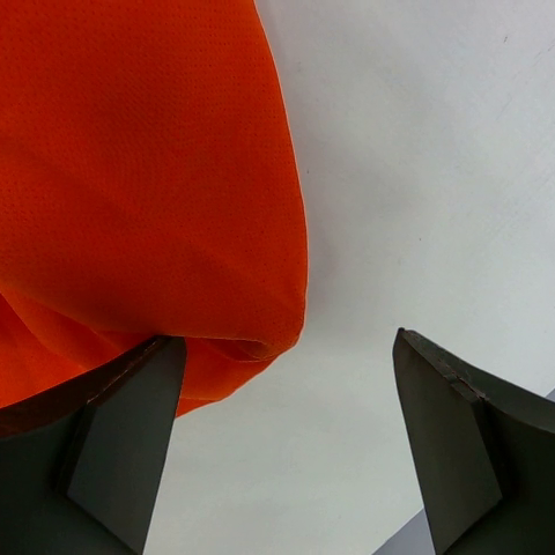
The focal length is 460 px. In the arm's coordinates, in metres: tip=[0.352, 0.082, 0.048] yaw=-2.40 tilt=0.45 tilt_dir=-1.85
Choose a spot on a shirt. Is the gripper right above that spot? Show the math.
Shirt: pixel (94, 174)
Spot straight below the gripper: (269, 309)
Gap right in the image ≈ -0.044 m
Gap up in the image ≈ 0.055 m
Image right, in the arm's axes = (cos(yaw), sin(yaw)) = (cos(-2.40), sin(-2.40)) = (-0.737, -0.675)
Image up, in the arm's axes = (-sin(yaw), cos(yaw)) = (0.675, -0.737)
Move = gap right * image right + gap up * image up = -0.044 * (-0.737, -0.675) + 0.055 * (0.675, -0.737) = (0.070, -0.011) m
Goal = tip + move = (0.352, 0.082) + (0.070, -0.011) = (0.422, 0.071) m
Length of the move = sqrt(0.070^2 + (-0.011)^2) = 0.071 m
Lined up (within 0.02 m)? 0.071 >= 0.02, so no
